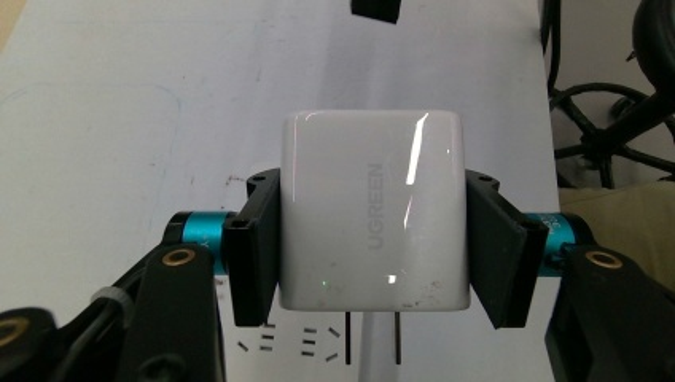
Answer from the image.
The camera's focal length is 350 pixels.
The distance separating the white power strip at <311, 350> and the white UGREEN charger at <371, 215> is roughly 0.147 meters.
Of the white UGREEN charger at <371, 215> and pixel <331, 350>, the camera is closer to the white UGREEN charger at <371, 215>.
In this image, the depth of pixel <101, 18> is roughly 0.338 meters.
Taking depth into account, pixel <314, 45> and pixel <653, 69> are 0.548 meters apart.
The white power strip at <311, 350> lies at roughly 0.202 meters from the camera.
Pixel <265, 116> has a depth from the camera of 0.286 meters.
